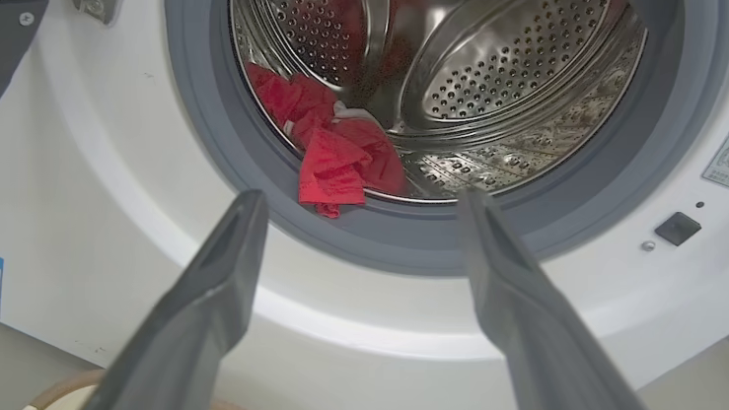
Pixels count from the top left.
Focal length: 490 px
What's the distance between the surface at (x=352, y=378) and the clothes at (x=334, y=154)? 212 millimeters
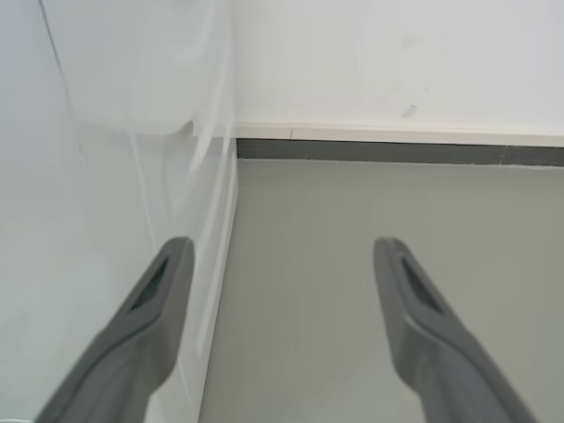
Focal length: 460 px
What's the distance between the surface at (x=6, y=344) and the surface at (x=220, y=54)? 430 millimeters
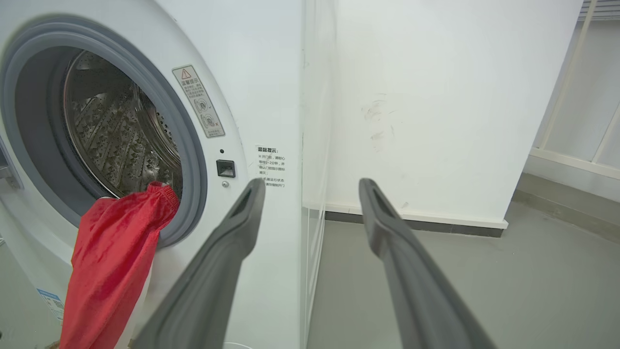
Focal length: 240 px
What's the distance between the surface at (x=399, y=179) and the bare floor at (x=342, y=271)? 391 millimeters
